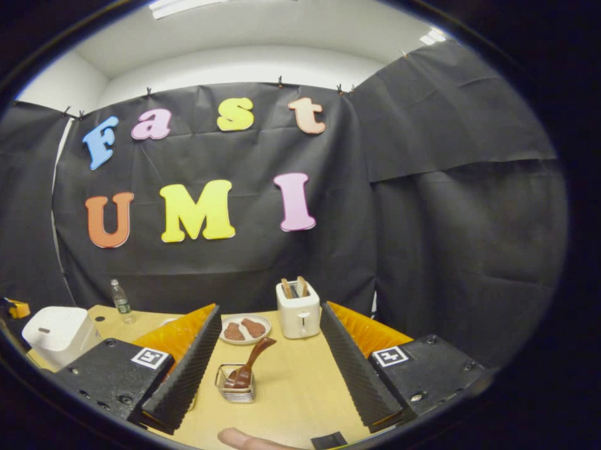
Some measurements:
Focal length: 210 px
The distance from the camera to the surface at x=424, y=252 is 29.1 inches.
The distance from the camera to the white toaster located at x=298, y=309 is 21.6 inches.
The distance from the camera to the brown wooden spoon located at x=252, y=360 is 12.3 inches.
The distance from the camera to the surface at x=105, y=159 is 23.8 inches.
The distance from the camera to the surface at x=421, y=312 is 27.9 inches.
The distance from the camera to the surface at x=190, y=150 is 31.4 inches.
